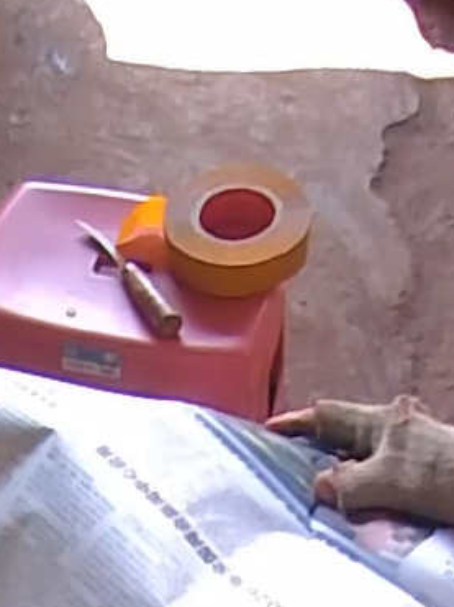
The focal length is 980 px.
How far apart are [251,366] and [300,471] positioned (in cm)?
34.7

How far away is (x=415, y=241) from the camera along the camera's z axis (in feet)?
4.971

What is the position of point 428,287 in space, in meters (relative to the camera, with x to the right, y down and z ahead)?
(0.293, -0.022, 1.437)

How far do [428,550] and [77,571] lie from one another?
184 mm

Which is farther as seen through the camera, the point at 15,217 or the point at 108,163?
the point at 108,163

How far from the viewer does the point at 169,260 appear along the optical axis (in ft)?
3.091

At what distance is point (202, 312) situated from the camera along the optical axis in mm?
925

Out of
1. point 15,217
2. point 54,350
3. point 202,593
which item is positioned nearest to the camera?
point 202,593

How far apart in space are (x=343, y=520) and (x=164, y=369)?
386 millimetres

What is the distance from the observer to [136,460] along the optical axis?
1.676 feet

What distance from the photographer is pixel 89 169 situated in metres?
1.631

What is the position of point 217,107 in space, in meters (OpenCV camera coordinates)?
(-0.018, -0.351, 1.781)

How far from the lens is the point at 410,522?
1.738ft

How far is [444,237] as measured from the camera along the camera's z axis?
153.3cm

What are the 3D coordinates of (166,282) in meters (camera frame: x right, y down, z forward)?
(-0.058, -0.019, 0.929)

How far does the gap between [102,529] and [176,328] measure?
0.427 m

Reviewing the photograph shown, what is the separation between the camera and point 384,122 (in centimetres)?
179.8

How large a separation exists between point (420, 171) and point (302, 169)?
8.03 inches

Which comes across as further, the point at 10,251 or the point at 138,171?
the point at 138,171

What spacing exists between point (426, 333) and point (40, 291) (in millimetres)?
620

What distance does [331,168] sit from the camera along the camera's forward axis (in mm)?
1656

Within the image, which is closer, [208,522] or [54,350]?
[208,522]

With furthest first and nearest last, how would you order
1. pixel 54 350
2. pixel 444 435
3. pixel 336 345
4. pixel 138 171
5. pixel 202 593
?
pixel 138 171
pixel 336 345
pixel 54 350
pixel 444 435
pixel 202 593
